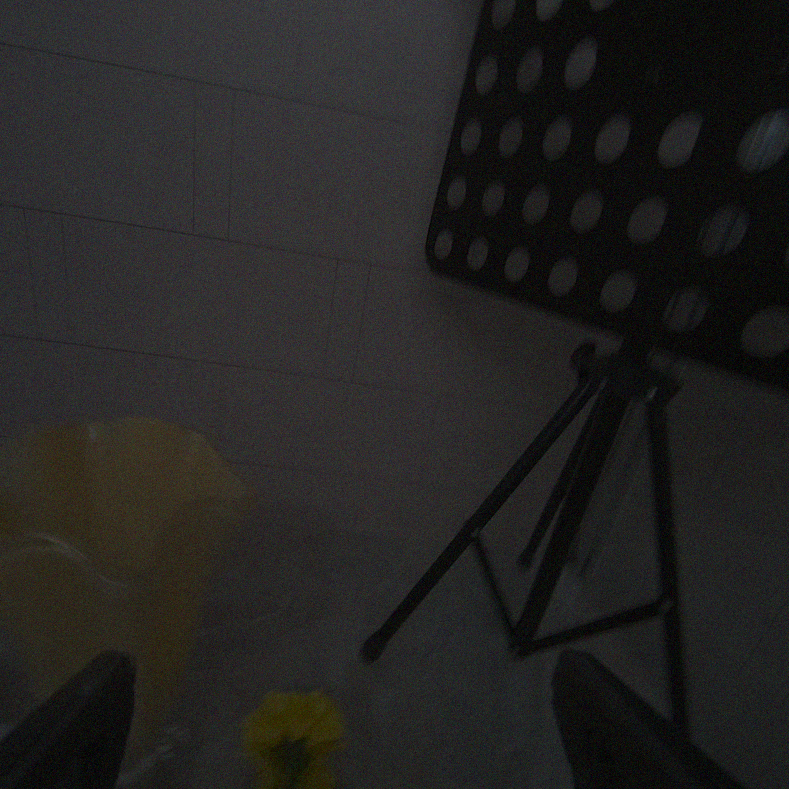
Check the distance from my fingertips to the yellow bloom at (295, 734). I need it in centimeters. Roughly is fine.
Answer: 30 centimeters
